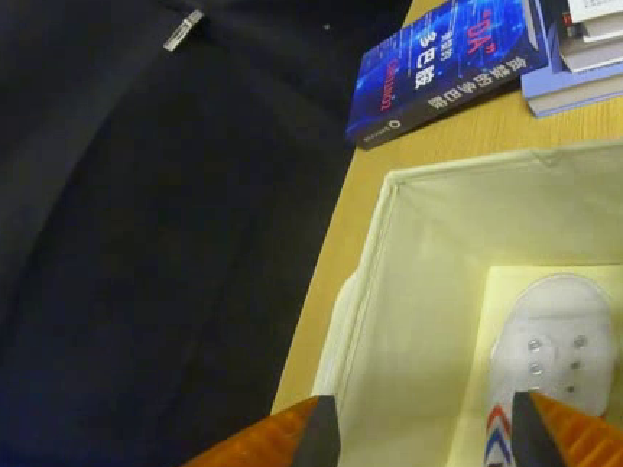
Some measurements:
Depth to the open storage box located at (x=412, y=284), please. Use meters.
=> ~0.291 m.
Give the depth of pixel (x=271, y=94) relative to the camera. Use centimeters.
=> ~92.0 cm.
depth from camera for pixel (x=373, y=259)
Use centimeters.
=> ~27.1 cm.
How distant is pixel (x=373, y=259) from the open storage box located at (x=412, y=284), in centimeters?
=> ~3.9 cm.
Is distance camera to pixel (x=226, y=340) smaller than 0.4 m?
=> No.
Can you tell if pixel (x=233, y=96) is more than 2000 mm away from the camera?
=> No.
